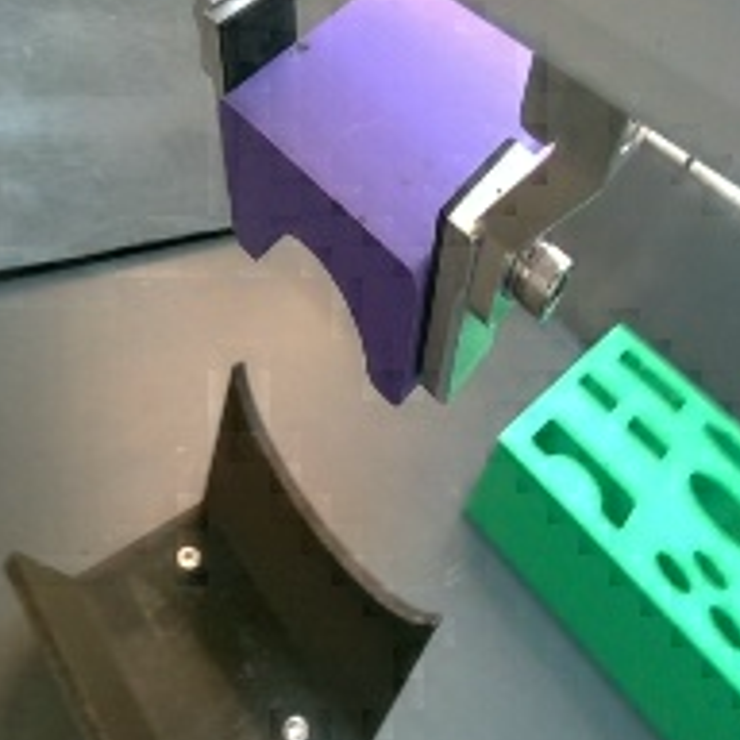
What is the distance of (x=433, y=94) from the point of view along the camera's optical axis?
135mm

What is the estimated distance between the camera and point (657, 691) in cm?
33.2

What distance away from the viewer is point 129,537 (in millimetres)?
279

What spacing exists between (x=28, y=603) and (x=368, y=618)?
12.7 centimetres

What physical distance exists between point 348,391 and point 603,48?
0.35m

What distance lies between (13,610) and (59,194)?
0.22m

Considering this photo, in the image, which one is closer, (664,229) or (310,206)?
(310,206)

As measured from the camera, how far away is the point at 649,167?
565 millimetres

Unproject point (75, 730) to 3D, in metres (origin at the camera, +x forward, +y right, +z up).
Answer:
(0.220, -0.113, -0.104)

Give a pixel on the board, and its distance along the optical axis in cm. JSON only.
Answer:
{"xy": [668, 553], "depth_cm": 35.3}

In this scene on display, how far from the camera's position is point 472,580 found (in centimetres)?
35.2

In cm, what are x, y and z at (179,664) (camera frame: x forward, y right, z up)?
(24.5, -8.0, -9.3)

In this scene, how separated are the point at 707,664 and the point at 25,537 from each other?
0.33 meters

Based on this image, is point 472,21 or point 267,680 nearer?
point 472,21

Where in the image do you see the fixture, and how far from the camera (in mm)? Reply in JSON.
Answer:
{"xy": [217, 668], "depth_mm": 251}

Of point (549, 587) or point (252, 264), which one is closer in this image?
point (549, 587)

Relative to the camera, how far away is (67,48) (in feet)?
1.26

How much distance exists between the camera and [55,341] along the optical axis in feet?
1.10

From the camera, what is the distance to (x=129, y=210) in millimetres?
408
